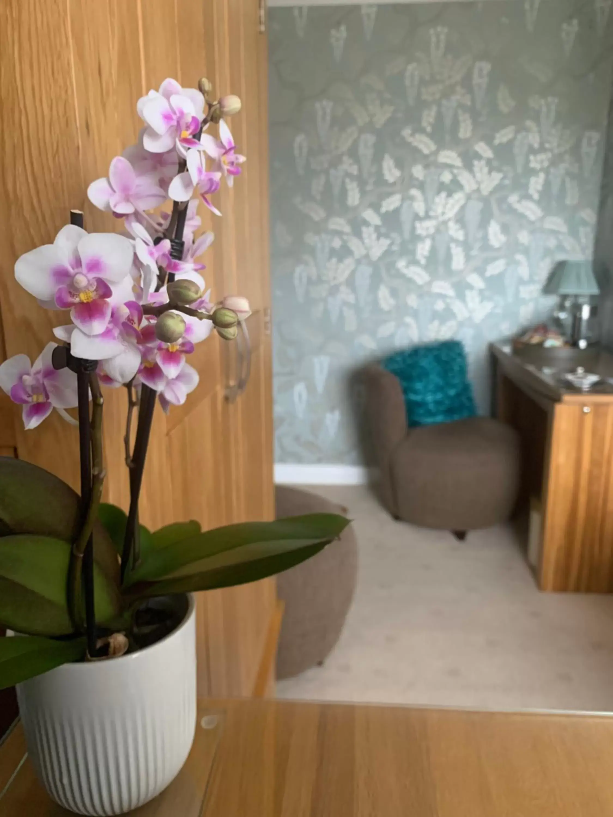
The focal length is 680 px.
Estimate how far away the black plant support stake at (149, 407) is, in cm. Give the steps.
Edges: (176, 203), (121, 576)
Real span ≈ 28.6 cm
Span in the image = √((176 − 121)² + (576 − 203)²) = 377 px
Distance = focal length × real span / span in the image = 680 × 28.6 / 377 = 51.6 cm
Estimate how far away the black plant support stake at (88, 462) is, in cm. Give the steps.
Edges: (71, 213), (93, 657)
Real span ≈ 31.2 cm
Span in the image = √((93 − 71)² + (657 − 213)²) = 445 px
Distance = focal length × real span / span in the image = 680 × 31.2 / 445 = 47.7 cm
